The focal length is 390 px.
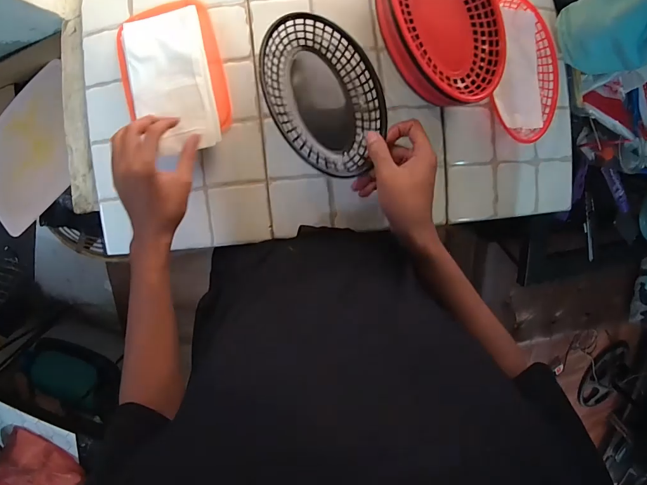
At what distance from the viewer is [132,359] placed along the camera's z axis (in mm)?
387

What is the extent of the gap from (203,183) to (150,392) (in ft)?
0.92

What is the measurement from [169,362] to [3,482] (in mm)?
873

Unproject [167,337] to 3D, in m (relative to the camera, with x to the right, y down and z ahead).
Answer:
(-0.174, 0.111, 0.412)

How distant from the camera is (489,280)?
118.5 centimetres

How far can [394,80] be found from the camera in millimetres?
488

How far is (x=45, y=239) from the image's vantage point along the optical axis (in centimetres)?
137.7

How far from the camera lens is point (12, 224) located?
636mm

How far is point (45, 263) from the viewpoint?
139.6 centimetres

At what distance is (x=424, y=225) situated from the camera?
0.41 metres

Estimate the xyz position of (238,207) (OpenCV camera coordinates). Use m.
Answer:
(-0.114, -0.047, 0.515)

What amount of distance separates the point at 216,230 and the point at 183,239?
50mm

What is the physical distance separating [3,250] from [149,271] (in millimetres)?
1591

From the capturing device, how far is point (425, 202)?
0.41 m

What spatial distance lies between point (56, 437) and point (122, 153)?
0.93m

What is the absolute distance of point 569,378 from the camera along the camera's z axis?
1858 millimetres

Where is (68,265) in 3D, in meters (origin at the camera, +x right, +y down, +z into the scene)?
(-1.080, 0.112, 1.412)
